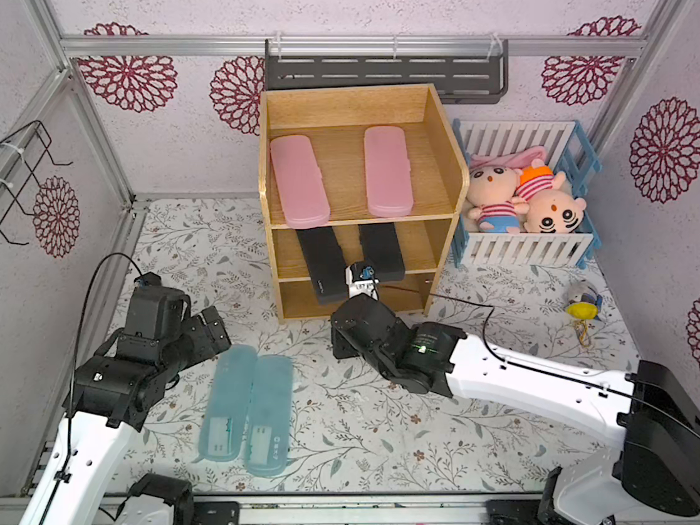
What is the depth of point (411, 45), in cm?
94.3
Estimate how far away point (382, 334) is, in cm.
58.8
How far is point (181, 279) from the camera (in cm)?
107.0
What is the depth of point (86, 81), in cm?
102.3
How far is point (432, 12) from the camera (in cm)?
92.2
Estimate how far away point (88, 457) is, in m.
0.444
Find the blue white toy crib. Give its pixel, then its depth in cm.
(567, 147), 115.5 cm
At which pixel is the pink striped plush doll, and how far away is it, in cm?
(493, 182), 105.1 cm
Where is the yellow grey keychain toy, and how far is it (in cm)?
(587, 308), 97.4 cm
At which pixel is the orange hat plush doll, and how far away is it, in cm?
(539, 197), 106.1 cm
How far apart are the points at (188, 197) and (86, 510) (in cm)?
90.6
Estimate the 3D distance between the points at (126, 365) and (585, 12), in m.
1.028
